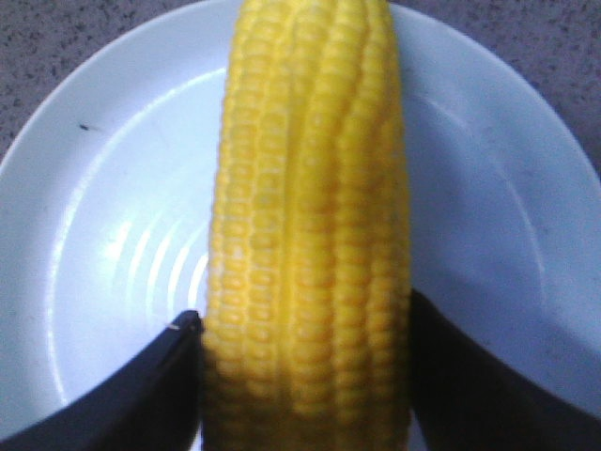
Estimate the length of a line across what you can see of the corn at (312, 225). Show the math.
True size ≈ 4.7 cm
Edges: (211, 225), (408, 225)
Apparent size = 408 − 211 = 197 px
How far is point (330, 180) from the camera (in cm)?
9.7
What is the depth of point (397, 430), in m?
0.097
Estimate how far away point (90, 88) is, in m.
0.141
